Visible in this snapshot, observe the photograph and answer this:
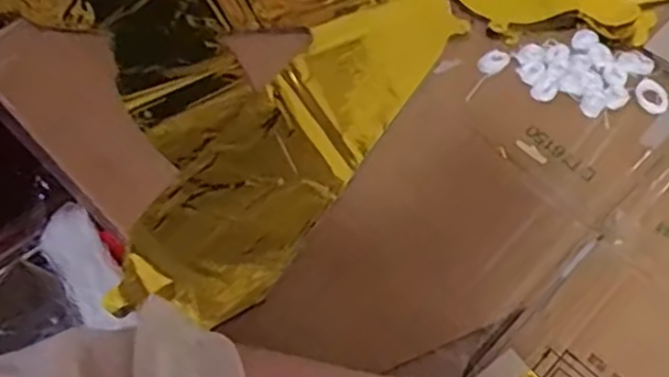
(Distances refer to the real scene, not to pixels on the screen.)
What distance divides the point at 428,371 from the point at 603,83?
0.284 m

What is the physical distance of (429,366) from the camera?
1.519 feet

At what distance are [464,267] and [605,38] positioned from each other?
0.257m

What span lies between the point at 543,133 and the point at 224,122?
0.254 metres

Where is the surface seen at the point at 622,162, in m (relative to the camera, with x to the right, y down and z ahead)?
(0.225, -0.020, 0.535)

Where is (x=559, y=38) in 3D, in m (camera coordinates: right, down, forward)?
(0.196, -0.131, 0.597)

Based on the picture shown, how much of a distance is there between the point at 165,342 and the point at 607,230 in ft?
1.039

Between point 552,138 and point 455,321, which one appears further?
point 552,138

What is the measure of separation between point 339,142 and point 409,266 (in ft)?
0.368

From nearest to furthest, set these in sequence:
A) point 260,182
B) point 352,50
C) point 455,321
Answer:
point 455,321, point 260,182, point 352,50

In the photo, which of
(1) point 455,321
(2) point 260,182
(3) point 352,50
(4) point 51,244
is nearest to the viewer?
(1) point 455,321

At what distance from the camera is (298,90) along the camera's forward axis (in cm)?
57.5

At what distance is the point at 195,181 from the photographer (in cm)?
53.3

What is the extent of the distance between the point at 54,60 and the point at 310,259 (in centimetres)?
30.4

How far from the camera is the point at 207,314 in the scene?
0.479 meters

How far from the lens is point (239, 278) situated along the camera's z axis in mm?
495

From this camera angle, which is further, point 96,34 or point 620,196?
point 96,34

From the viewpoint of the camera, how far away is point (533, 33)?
60.6cm

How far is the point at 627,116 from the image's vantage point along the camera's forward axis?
556 mm

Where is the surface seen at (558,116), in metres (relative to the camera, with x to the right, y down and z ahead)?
(0.182, -0.058, 0.559)

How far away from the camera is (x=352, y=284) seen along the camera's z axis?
0.490m

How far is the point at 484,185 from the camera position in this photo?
0.528 m

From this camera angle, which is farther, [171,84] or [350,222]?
[171,84]
